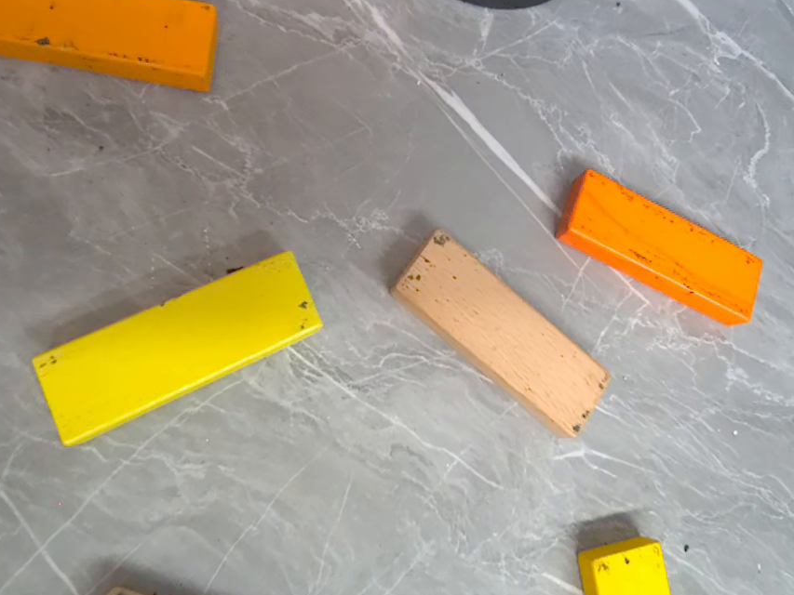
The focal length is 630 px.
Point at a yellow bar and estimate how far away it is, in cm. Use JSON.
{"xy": [146, 360], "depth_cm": 20.9}
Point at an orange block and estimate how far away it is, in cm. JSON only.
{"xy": [643, 240], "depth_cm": 26.3}
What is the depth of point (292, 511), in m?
0.23
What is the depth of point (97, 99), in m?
0.23
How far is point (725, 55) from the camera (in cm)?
31.0
